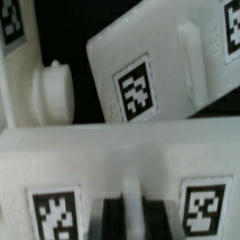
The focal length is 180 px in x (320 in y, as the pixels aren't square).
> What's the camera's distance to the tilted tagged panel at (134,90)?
~13 centimeters
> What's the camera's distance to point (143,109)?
~13 centimeters
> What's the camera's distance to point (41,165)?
~7 centimeters
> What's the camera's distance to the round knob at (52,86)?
~10 centimeters
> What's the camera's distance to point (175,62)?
~12 centimeters
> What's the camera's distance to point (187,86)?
~12 centimeters
